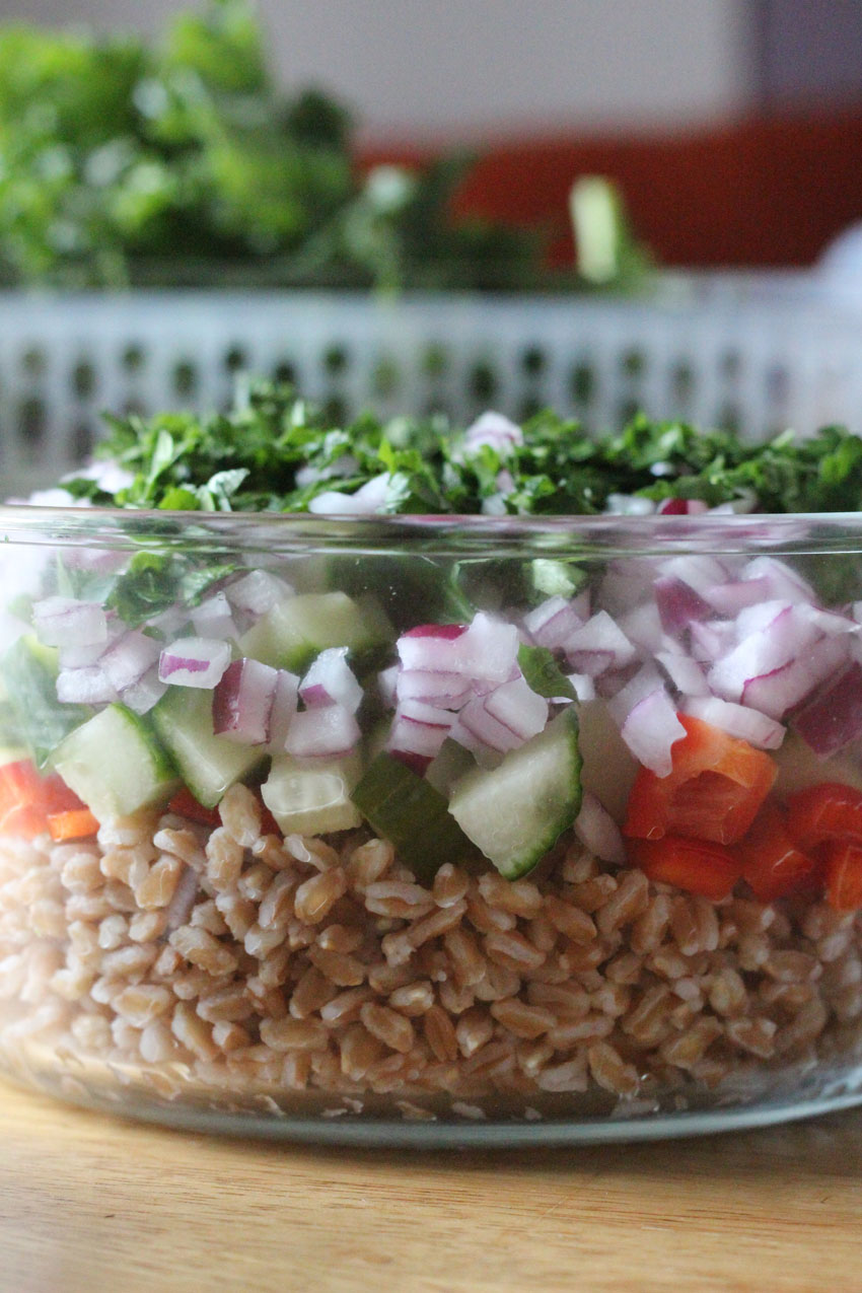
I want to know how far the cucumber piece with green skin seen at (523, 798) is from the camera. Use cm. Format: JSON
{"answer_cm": 30.8}
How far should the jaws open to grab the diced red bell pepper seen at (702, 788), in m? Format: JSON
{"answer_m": 0.019}
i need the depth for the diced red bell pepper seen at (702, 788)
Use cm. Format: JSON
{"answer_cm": 31.4}
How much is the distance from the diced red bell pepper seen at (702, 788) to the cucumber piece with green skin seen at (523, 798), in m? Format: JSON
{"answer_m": 0.026}
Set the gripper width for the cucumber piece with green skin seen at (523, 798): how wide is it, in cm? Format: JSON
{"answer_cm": 1.5}
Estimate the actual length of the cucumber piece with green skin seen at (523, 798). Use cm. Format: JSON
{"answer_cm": 2.3}
